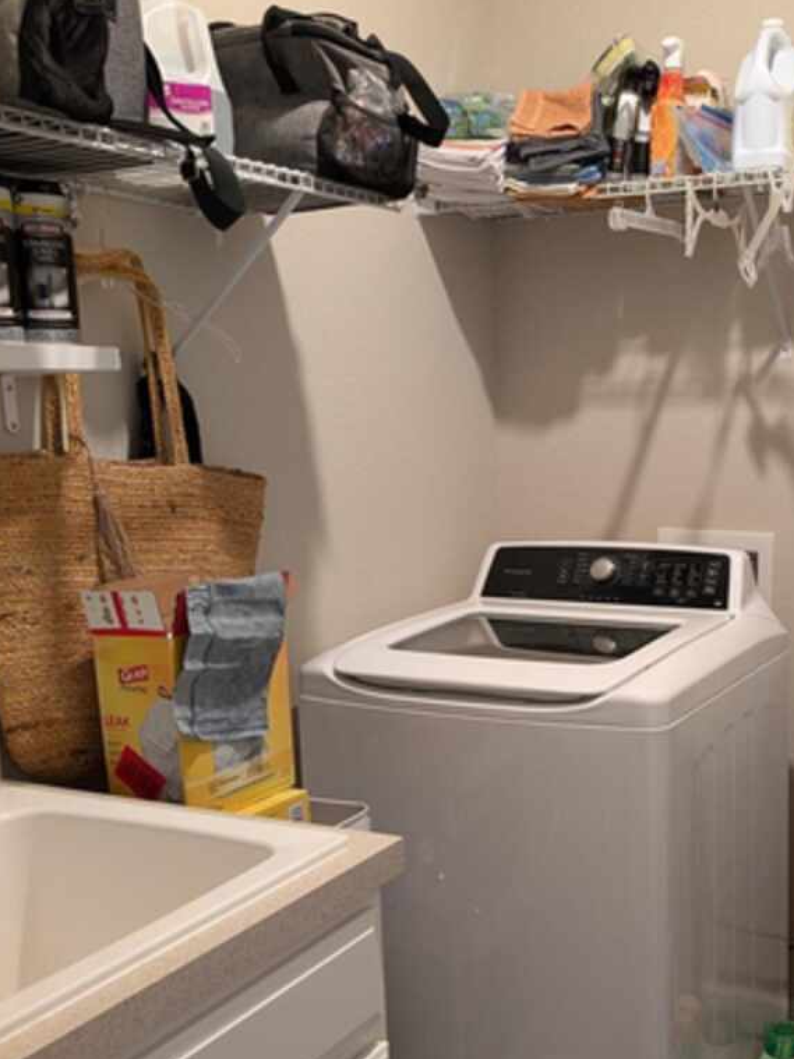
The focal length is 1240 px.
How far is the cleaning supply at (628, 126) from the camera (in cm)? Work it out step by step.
Endpoints: (635, 65), (614, 173)
Real size: about 21.1 cm
Apparent size = sqrt((635 - 614)^2 + (173 - 65)^2) = 110 px
Depth = focal length * real size / apparent size = 1240 * 21.1 / 110 = 237.9 cm
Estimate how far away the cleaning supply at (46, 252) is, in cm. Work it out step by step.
Endpoints: (42, 185), (53, 338)
Real size: about 19.6 cm
Apparent size = sqrt((53 - 42)^2 + (338 - 185)^2) = 153 px
Depth = focal length * real size / apparent size = 1240 * 19.6 / 153 = 158.8 cm
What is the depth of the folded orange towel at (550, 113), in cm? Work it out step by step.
Endpoints: (510, 117), (592, 106)
Real size: about 16.6 cm
Apparent size = sqrt((592 - 510)^2 + (117 - 106)^2) = 83 px
Depth = focal length * real size / apparent size = 1240 * 16.6 / 83 = 248.0 cm
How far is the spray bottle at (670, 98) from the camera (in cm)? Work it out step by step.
Endpoints: (671, 36), (663, 176)
Real size: about 26.3 cm
Apparent size = sqrt((671 - 663)^2 + (176 - 36)^2) = 140 px
Depth = focal length * real size / apparent size = 1240 * 26.3 / 140 = 232.9 cm
